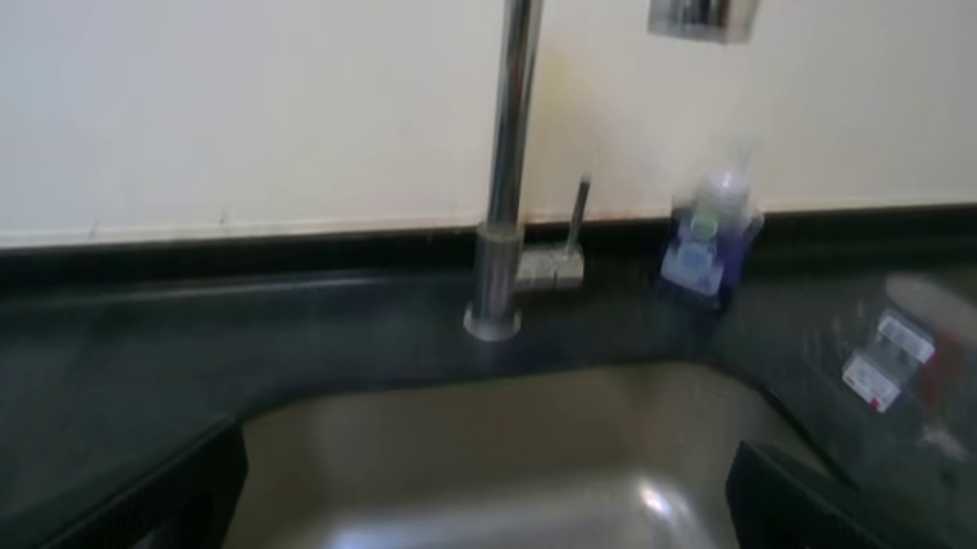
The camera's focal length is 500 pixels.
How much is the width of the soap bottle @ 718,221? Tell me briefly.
The estimated width of the soap bottle @ 718,221 is 2.8 in.
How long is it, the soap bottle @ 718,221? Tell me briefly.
Measured end to end, the soap bottle @ 718,221 is approximately 5.5 in.
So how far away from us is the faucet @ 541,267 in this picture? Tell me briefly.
The faucet @ 541,267 lies at roughly 15.8 in from the camera.
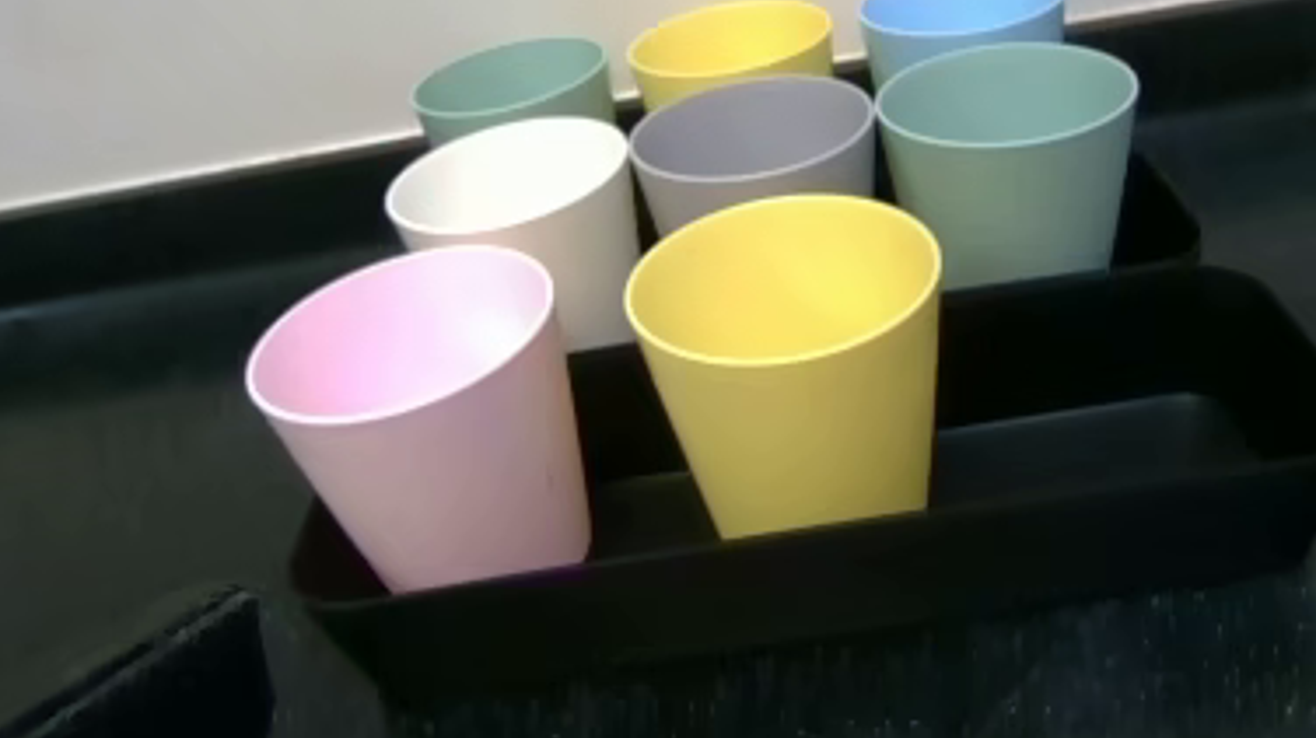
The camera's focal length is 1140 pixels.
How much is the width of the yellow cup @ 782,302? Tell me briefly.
The estimated width of the yellow cup @ 782,302 is 2.7 in.
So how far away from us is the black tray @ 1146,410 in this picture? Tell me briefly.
The black tray @ 1146,410 lies at roughly 13.6 in from the camera.
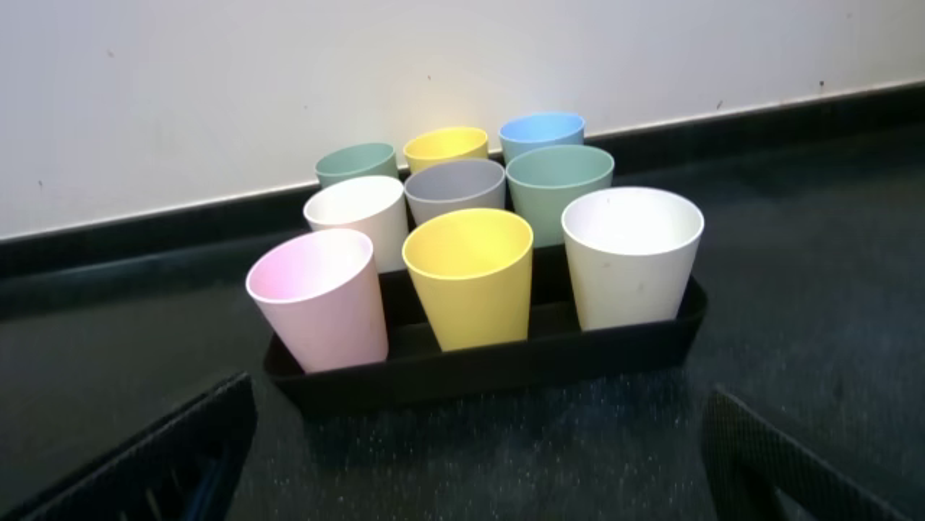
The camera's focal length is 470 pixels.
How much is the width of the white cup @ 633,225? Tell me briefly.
The estimated width of the white cup @ 633,225 is 2.7 in.
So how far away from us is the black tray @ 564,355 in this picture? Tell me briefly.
The black tray @ 564,355 lies at roughly 10.8 in from the camera.
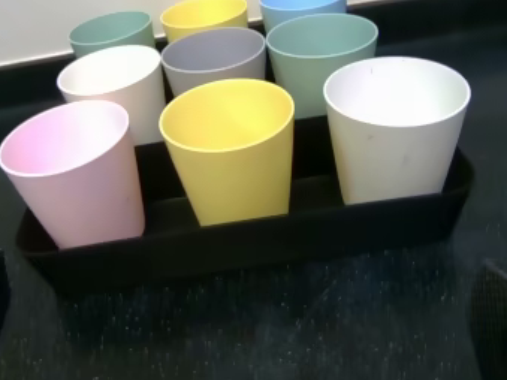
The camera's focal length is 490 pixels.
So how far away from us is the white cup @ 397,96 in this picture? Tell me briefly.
The white cup @ 397,96 lies at roughly 11.8 in from the camera.
